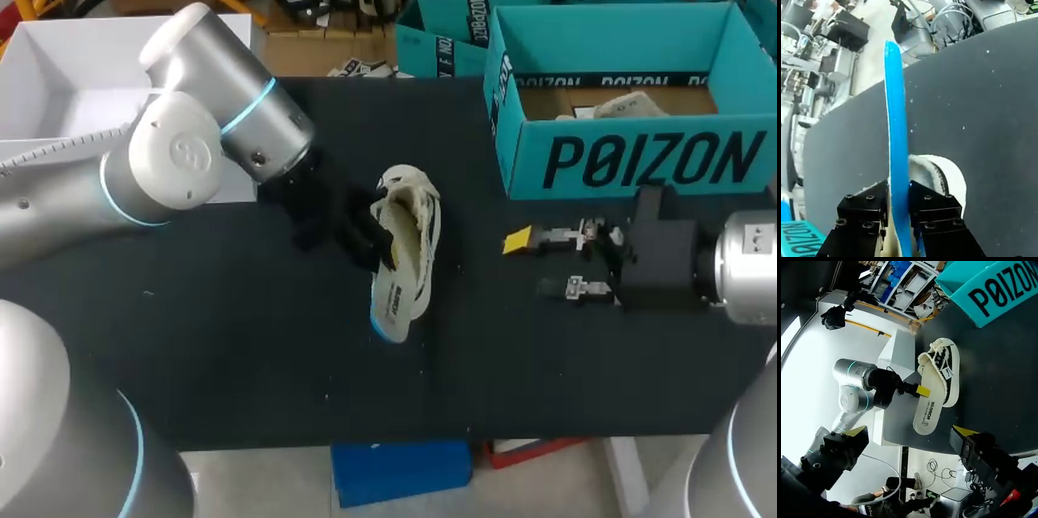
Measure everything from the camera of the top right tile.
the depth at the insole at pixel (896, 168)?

3.7 inches

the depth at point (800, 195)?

36.4 inches

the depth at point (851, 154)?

11.4 inches

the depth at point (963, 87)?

6.8 inches

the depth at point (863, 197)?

3.3 inches

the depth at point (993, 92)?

5.9 inches

